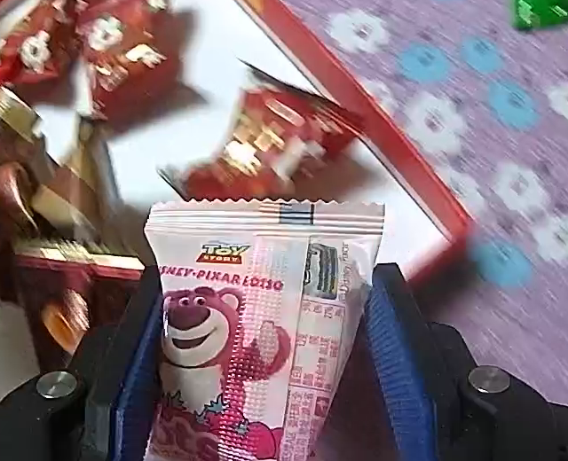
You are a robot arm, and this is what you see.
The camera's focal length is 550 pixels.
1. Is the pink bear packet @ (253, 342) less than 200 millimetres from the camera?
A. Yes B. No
A
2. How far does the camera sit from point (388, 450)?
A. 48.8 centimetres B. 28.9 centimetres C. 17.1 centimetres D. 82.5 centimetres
C
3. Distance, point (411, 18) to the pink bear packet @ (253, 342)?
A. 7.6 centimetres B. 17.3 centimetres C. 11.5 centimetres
B
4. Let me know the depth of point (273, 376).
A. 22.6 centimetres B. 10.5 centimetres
B
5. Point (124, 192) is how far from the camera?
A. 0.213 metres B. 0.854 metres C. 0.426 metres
A
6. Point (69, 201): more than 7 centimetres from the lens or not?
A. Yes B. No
A
